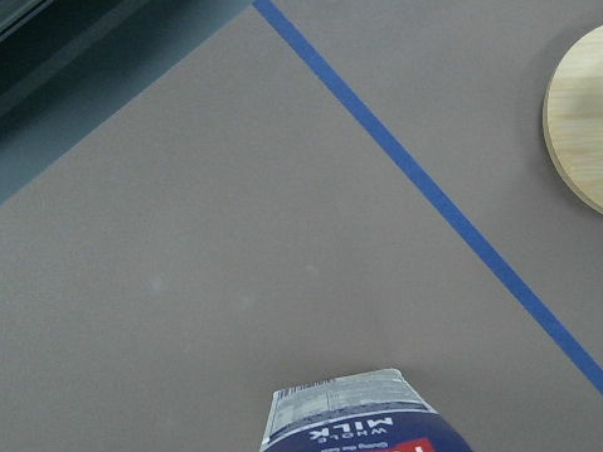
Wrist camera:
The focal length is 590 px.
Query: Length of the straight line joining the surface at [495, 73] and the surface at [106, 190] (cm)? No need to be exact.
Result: 24
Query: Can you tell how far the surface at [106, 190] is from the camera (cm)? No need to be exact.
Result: 34
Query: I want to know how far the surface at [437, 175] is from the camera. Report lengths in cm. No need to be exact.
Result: 34
